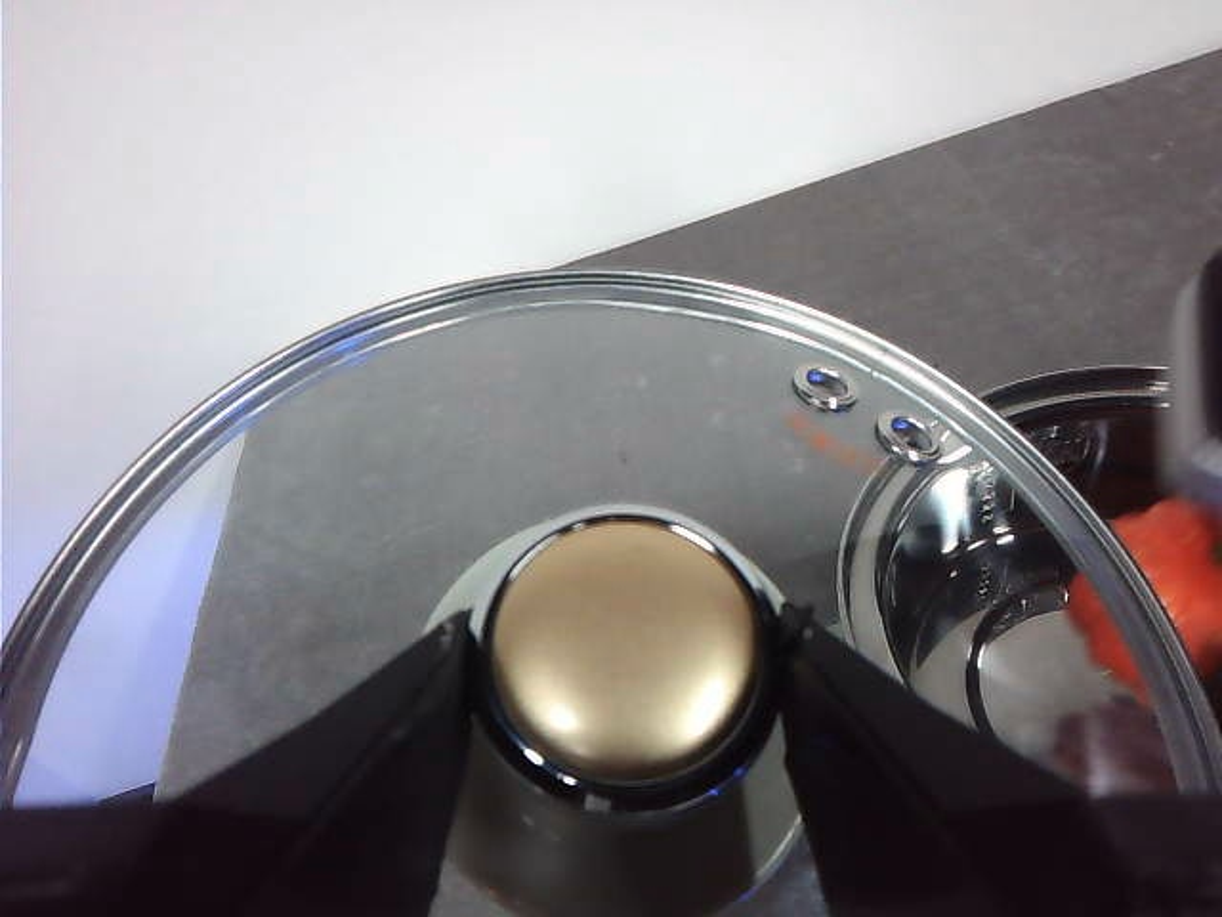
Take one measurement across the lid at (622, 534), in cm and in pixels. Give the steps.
Real size ≈ 21.3 cm
Edges: (69, 541), (1107, 529)
Apparent size = √((1107 − 69)² + (541 − 529)²) = 1038 px
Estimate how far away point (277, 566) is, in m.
0.67
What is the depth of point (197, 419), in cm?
18.8
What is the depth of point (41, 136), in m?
0.65
